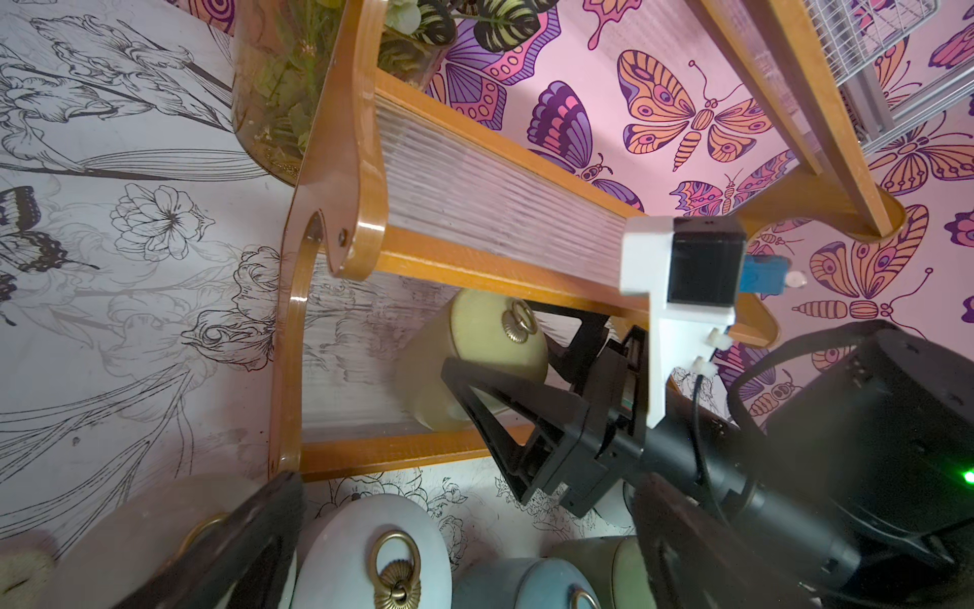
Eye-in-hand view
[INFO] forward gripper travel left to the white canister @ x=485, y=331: 11 cm
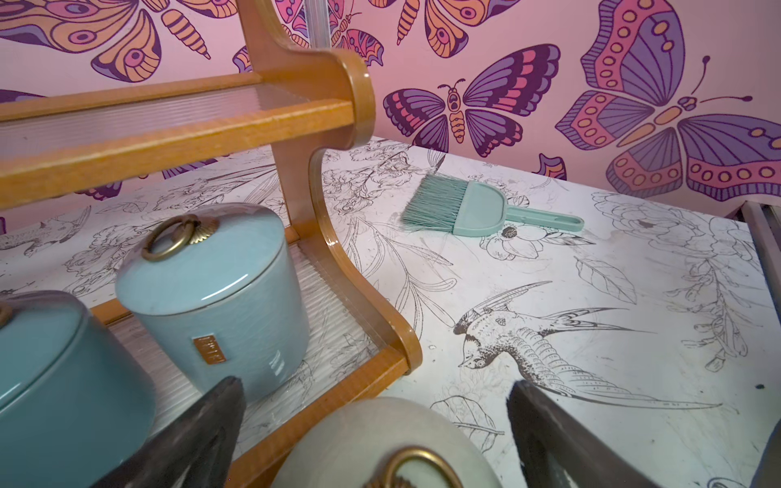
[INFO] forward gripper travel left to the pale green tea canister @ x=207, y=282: 4 cm
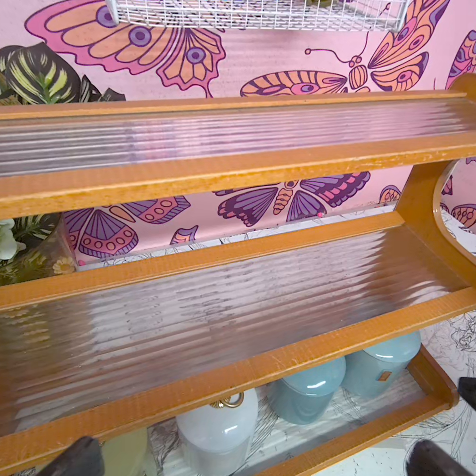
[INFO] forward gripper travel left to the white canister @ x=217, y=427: 12 cm
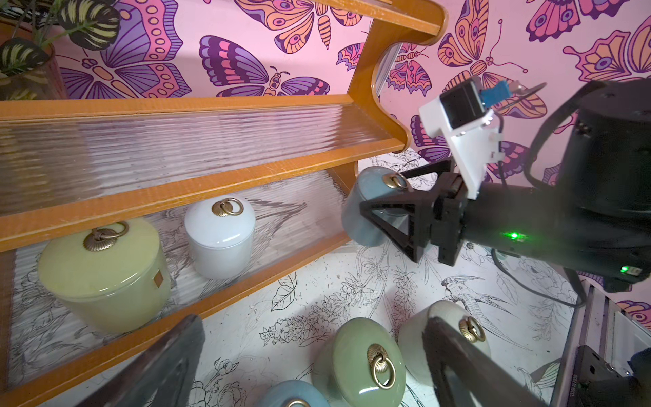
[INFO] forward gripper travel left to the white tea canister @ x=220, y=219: 15 cm
